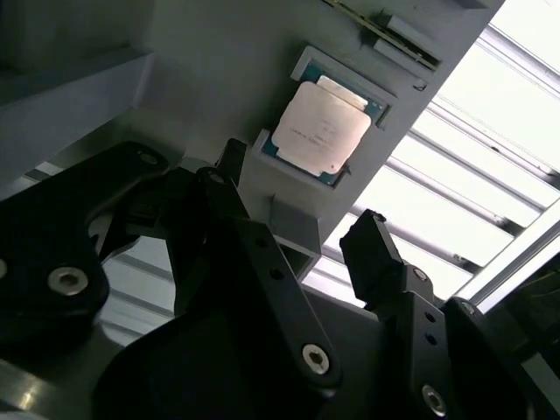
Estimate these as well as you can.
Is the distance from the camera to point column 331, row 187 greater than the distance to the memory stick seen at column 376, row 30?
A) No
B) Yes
B
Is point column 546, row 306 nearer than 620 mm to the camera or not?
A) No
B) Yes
A
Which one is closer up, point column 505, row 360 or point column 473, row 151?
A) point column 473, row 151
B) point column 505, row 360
B
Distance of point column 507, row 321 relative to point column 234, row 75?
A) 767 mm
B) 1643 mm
B
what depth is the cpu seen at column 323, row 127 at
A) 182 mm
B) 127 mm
A
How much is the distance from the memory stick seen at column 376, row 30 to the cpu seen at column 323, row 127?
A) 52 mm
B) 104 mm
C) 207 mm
A
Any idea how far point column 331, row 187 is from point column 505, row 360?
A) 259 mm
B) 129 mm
B
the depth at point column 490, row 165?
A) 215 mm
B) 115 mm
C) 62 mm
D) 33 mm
A
